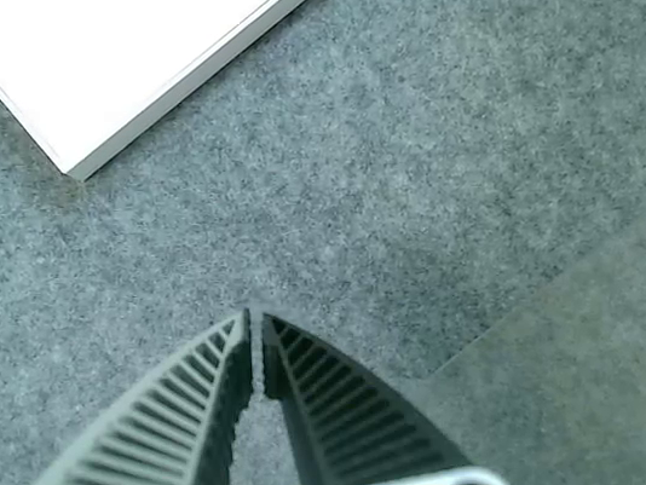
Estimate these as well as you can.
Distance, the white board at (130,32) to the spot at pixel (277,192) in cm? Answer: 8.7
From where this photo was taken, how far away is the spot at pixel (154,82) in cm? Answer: 21.8
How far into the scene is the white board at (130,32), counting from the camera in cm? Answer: 21.5
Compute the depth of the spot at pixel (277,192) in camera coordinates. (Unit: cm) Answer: 23.4
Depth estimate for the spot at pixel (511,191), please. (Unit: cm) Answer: 23.8
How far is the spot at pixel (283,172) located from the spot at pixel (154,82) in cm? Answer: 6.4
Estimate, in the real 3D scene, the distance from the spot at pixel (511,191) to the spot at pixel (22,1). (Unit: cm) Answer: 21.1
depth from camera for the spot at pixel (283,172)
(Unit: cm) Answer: 23.4
